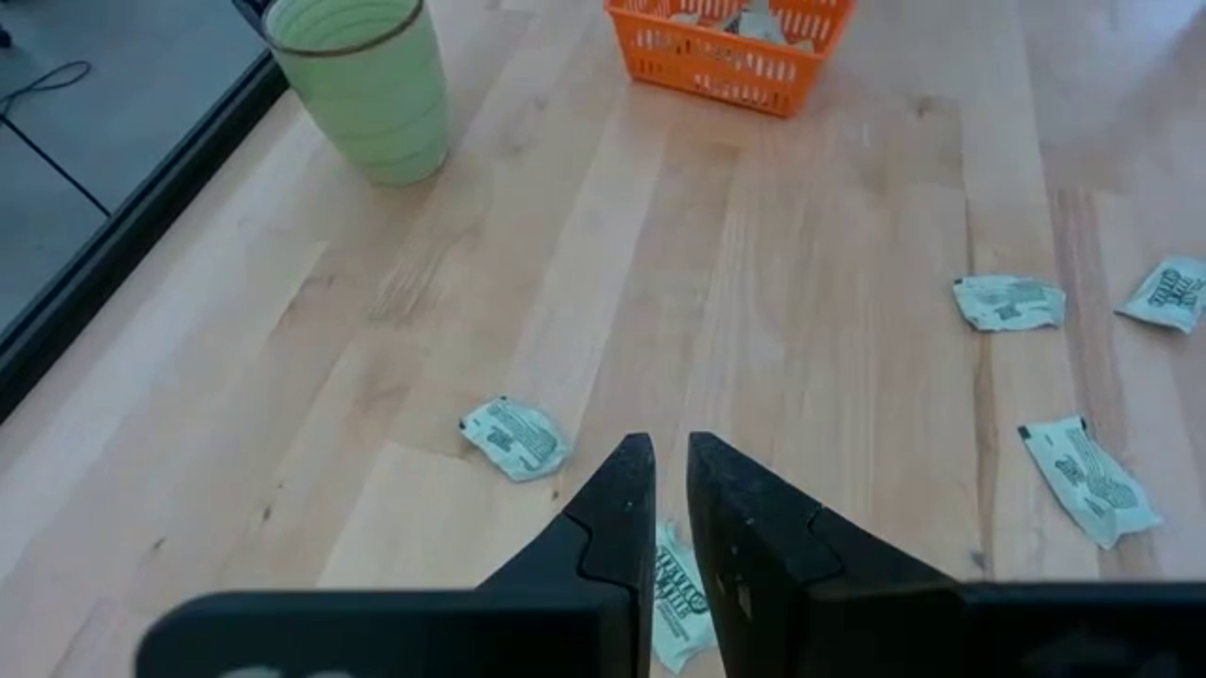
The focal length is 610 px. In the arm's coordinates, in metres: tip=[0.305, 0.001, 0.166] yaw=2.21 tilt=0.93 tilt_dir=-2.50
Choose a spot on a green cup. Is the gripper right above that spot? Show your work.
Green cup: pixel (383, 115)
Going straight down, the gripper lands at: (638, 619)
Gap right in the picture ≈ -0.137 m
Gap up in the picture ≈ 0.254 m
Picture right, in the arm's axes = (cos(yaw), sin(yaw)) = (cos(2.21), sin(2.21)) = (-0.597, 0.803)
Picture up, in the arm's axes = (-sin(yaw), cos(yaw)) = (-0.803, -0.597)
Move = gap right · picture right + gap up · picture up = -0.137 · (-0.597, 0.803) + 0.254 · (-0.803, -0.597) = (-0.122, -0.262) m
Goal = tip + move = (0.305, 0.001) + (-0.122, -0.262) = (0.183, -0.261) m
Length of the move = √((-0.122)² + (-0.262)²) = 0.289 m
Lined up (within 0.02 m)? 0.289 ≥ 0.02, so no
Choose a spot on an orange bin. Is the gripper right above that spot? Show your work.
Orange bin: pixel (756, 74)
Going straight down, the gripper lands at: (638, 619)
Gap right in the picture ≈ 0.084 m
Gap up in the picture ≈ 0.315 m
Picture right, in the arm's axes = (cos(yaw), sin(yaw)) = (cos(2.21), sin(2.21)) = (-0.597, 0.803)
Picture up, in the arm's axes = (-sin(yaw), cos(yaw)) = (-0.803, -0.597)
Move = gap right · picture right + gap up · picture up = 0.084 · (-0.597, 0.803) + 0.315 · (-0.803, -0.597) = (-0.303, -0.121) m
Goal = tip + move = (0.305, 0.001) + (-0.303, -0.121) = (0.002, -0.120) m
Length of the move = √((-0.303)² + (-0.121)²) = 0.326 m
Lined up (within 0.02 m)? 0.326 ≥ 0.02, so no
